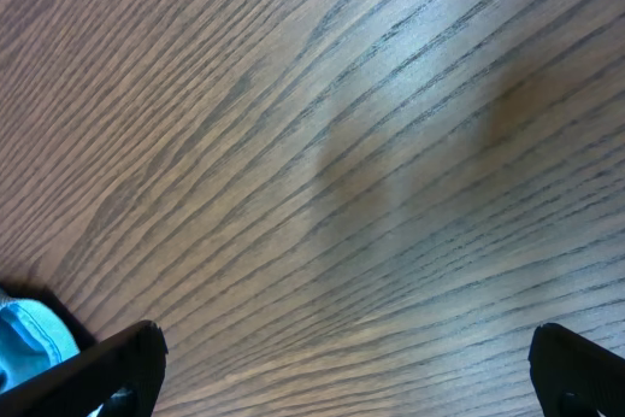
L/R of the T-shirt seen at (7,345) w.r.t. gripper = left
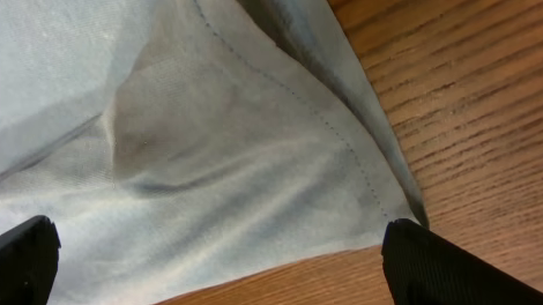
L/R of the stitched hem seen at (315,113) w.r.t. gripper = right
